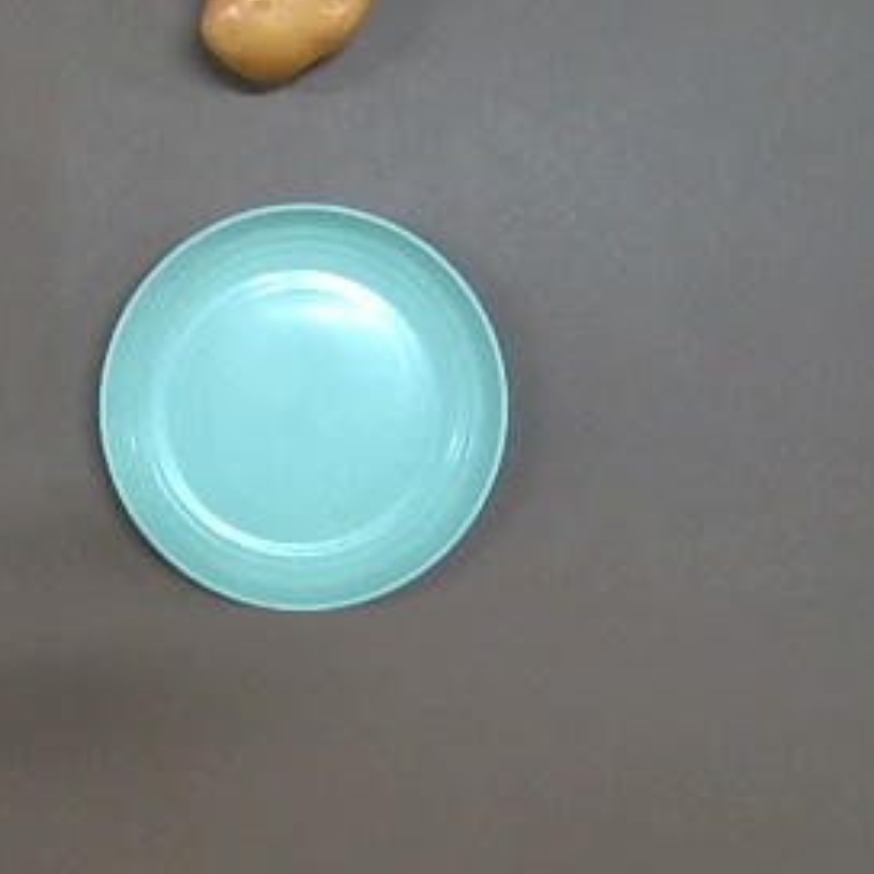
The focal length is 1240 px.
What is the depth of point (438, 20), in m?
0.606
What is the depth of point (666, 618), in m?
0.640
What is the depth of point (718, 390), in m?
0.626
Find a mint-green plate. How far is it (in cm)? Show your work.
Pixel: (300, 396)
Edges: (101, 406), (506, 406)
Span in the image = 506 - 101 = 405 px
Real span ≈ 19.8 cm
Distance = focal length · real span / span in the image = 1240 · 19.8 / 405 = 60.6 cm
